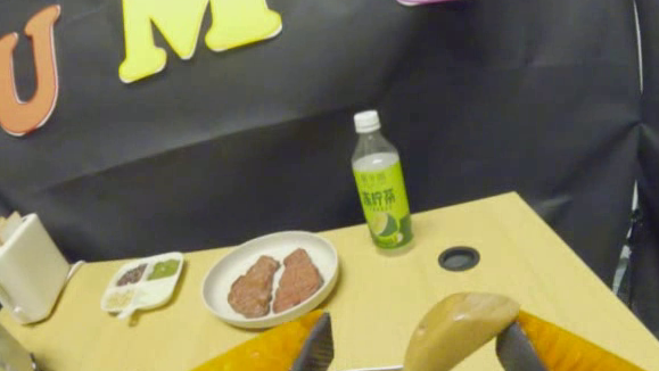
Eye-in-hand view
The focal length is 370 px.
What is the Euclidean distance between the surface at (173, 142) and the surface at (530, 277)? Answer: 652 mm
What is the true 3D distance from the surface at (612, 306) to the surface at (343, 10)? Answer: 641 mm
How far does the surface at (608, 370) sit from the surface at (258, 356)? Answer: 111 mm
Do you think the surface at (343, 10) or the surface at (608, 370) is closer to the camera? Answer: the surface at (608, 370)
Under 300 mm from the camera, the surface at (258, 356)? (yes/no) Answer: yes
Which one is closer up, the surface at (155, 328) or the surface at (612, 306)? Answer: the surface at (612, 306)
